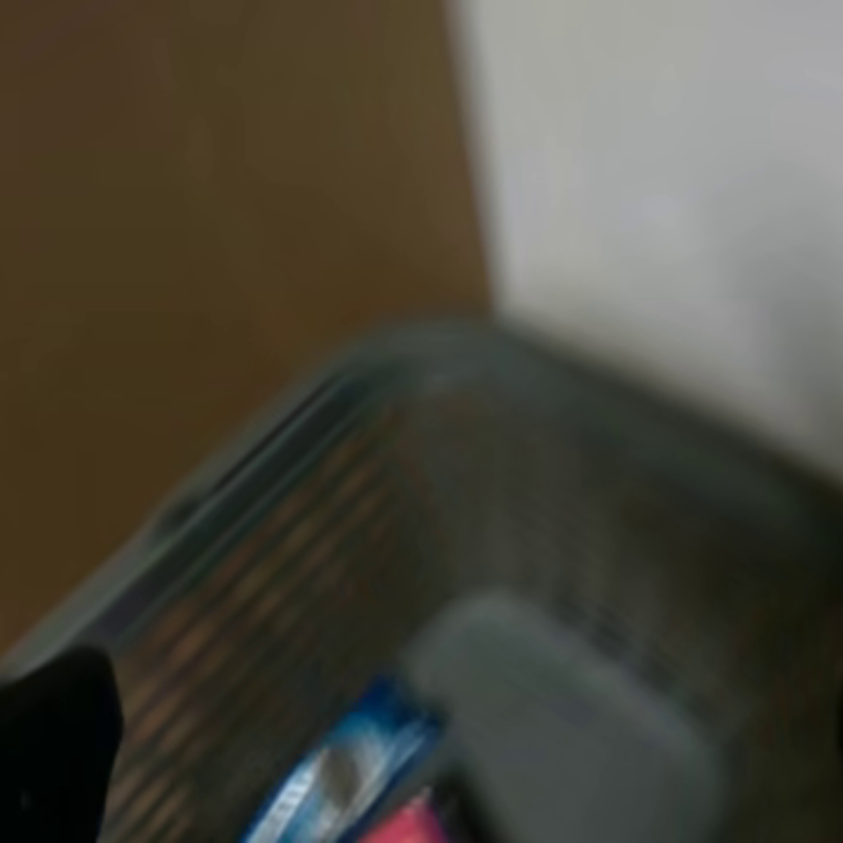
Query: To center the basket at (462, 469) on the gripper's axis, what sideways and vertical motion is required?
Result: Shift 0.9 centimeters to the left and 15.6 centimeters down.
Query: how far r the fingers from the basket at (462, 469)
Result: Around 36.6 centimeters to the basket at (462, 469).
